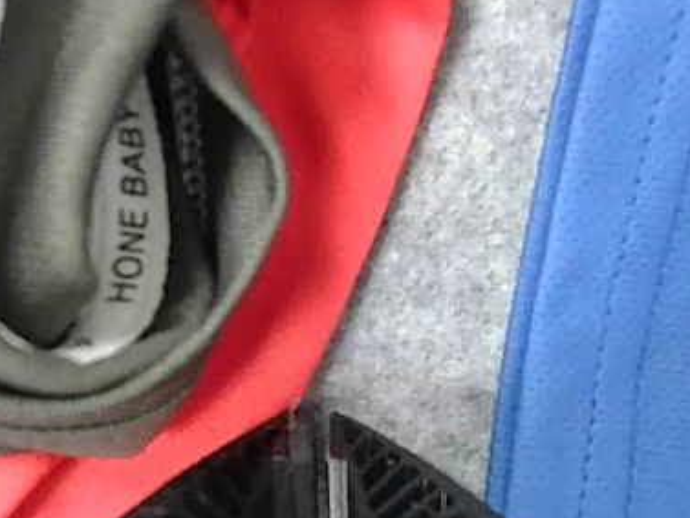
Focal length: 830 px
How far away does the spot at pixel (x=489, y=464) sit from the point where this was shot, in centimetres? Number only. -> 12.0
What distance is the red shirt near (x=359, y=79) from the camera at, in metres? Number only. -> 0.118
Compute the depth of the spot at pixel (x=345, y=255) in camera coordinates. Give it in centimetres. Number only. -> 11.8
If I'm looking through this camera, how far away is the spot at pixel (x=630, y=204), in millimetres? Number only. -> 120
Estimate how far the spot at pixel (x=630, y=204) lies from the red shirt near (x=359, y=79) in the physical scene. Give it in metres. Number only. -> 0.042
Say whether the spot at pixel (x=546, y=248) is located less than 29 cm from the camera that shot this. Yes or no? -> Yes
